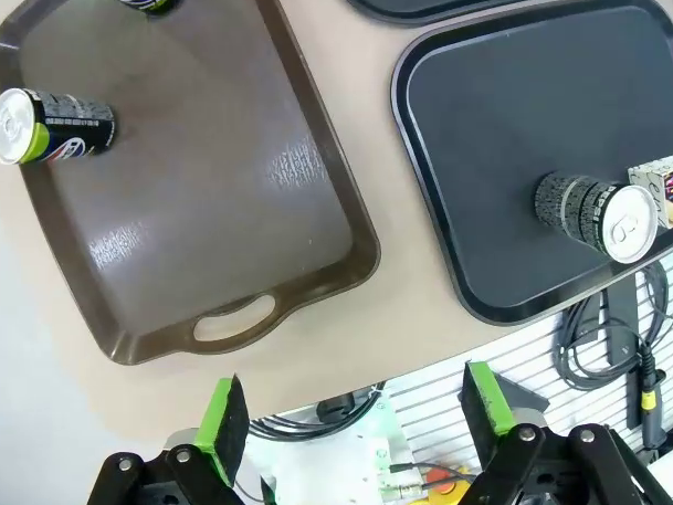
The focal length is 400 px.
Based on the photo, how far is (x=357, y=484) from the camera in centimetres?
45.2

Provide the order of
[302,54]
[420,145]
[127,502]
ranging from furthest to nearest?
1. [420,145]
2. [302,54]
3. [127,502]

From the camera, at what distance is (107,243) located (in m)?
0.34

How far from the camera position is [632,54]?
281mm

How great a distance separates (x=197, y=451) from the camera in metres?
0.10

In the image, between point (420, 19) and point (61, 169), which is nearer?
point (420, 19)

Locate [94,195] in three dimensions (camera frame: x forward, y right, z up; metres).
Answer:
(0.324, -0.225, 0.054)

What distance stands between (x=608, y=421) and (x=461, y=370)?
360 mm

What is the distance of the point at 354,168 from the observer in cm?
31.9

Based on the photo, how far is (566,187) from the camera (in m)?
0.27

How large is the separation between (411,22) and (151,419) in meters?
0.47

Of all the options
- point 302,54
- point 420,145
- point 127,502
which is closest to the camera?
point 127,502

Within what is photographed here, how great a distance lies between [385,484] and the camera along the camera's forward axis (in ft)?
1.64

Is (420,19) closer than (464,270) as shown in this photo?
Yes

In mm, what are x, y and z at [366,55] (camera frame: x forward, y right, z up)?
(296, 24, 158)

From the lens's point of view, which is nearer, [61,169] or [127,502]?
[127,502]

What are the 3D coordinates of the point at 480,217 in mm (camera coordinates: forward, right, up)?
(327, 123, 30)

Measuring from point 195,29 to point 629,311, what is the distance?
668 millimetres

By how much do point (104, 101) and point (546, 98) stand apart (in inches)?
15.41

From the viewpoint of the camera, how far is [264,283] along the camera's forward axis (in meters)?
0.34

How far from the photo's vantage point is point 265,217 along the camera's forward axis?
1.073ft

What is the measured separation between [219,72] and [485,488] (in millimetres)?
326

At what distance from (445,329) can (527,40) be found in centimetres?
27.2
